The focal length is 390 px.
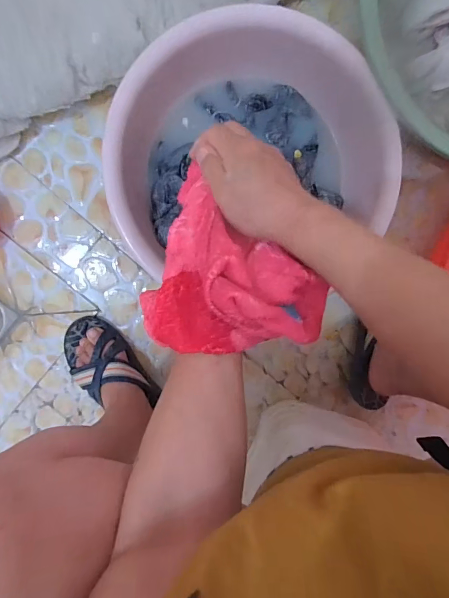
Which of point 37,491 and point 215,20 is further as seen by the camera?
point 215,20

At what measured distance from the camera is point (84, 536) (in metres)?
0.261

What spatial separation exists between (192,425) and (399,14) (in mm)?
603

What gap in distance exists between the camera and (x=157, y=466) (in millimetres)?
300

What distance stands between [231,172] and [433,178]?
20.50 inches

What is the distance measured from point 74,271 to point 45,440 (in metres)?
0.396

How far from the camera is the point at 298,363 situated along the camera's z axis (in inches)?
28.58

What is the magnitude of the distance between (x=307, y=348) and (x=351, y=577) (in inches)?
21.82

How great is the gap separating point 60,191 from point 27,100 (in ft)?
0.456

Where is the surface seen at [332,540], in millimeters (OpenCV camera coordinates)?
(55, 123, 199)

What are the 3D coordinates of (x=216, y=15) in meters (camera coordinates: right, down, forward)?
(-0.010, -0.364, 0.496)

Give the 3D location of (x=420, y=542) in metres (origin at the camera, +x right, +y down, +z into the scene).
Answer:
(0.095, 0.118, 0.188)

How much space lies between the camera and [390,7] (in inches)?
21.06

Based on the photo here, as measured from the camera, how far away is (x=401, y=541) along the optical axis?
7.52 inches

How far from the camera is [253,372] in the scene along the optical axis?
2.348ft

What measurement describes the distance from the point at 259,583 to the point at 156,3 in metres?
0.668

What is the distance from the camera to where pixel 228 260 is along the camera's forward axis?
0.306m

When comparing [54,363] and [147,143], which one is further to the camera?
[54,363]

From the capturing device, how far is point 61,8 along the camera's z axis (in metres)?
0.531

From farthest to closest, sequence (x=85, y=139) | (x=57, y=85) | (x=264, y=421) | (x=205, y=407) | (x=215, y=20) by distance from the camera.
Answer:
(x=264, y=421) → (x=85, y=139) → (x=57, y=85) → (x=215, y=20) → (x=205, y=407)

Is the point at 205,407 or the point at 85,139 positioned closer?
the point at 205,407

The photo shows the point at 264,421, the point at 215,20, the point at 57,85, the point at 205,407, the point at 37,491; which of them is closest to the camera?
the point at 37,491

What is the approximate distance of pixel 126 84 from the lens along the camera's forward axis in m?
0.487
